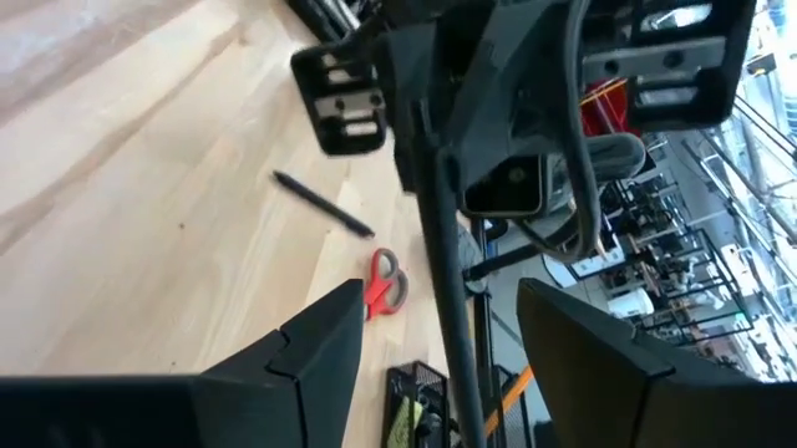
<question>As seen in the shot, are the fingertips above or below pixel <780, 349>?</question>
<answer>above</answer>
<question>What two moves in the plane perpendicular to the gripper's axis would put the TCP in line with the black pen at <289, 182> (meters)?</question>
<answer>left: 0.123 m, down: 0.045 m</answer>
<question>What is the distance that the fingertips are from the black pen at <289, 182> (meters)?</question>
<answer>0.328 m</answer>
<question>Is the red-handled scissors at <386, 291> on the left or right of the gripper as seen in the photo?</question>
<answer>left</answer>
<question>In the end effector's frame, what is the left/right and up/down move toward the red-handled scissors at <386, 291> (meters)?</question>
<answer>left: 0.026 m, down: 0.173 m</answer>
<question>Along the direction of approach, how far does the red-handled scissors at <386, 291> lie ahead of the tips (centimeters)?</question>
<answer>30.3 cm</answer>
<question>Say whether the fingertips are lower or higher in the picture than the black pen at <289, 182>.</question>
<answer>lower</answer>
